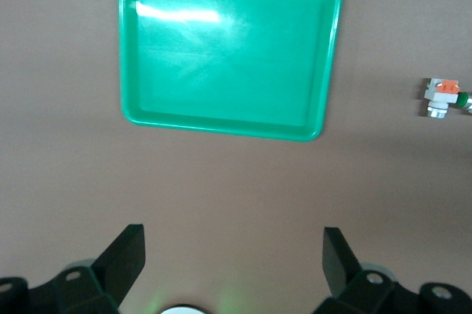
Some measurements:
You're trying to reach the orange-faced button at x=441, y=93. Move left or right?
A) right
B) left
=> A) right
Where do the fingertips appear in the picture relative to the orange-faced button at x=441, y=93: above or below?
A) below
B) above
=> A) below
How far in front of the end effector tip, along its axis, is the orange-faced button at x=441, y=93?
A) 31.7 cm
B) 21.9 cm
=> A) 31.7 cm
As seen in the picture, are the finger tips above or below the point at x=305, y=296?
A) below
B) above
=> B) above
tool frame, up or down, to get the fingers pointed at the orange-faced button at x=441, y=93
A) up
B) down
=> A) up
